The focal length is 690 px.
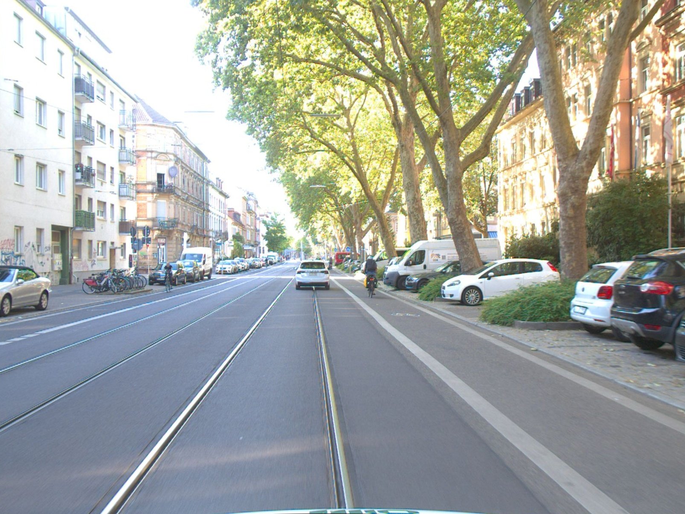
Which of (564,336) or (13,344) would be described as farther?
(564,336)

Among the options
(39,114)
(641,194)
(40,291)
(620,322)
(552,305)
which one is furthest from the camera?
(39,114)

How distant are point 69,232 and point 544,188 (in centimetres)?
3317

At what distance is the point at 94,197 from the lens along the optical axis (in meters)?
47.7

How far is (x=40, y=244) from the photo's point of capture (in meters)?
38.2

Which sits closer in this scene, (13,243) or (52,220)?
(13,243)

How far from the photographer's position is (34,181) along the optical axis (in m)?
36.8

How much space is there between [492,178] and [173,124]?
113 ft

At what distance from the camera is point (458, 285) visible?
23.3m

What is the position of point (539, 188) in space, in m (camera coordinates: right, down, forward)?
(14.65, -4.86, 51.69)

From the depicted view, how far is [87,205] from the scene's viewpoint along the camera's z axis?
47.1 metres

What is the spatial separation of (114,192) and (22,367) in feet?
148

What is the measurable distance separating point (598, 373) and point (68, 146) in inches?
1538

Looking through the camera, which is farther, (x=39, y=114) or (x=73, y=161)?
(x=73, y=161)

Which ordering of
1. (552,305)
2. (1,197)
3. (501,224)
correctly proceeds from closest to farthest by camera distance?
(552,305)
(1,197)
(501,224)

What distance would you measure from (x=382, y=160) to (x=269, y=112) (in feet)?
36.9

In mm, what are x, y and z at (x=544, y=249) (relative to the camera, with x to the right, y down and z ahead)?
(12833, -451, 44246)

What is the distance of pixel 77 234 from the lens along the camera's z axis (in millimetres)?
44296

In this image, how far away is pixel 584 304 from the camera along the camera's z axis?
1369 centimetres

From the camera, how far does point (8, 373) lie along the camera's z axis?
9.50 meters

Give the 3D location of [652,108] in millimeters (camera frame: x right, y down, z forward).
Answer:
(15505, -7103, 34927)

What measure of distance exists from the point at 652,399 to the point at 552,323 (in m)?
6.97

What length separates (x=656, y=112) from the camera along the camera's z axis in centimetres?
3440
